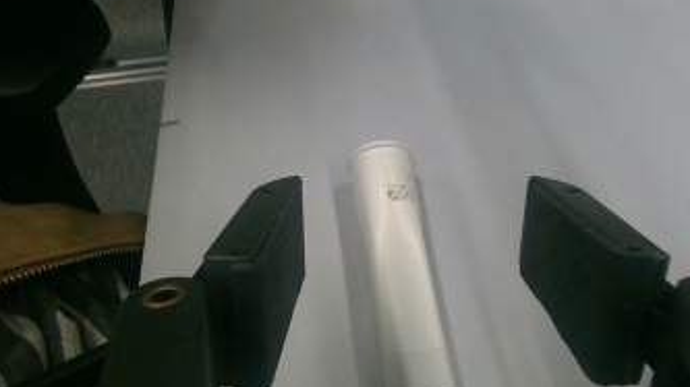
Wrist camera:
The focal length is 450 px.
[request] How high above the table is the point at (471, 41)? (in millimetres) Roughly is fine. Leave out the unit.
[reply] 0
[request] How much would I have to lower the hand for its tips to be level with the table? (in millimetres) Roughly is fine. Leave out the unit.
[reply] 65
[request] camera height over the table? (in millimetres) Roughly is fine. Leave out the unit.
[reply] 163
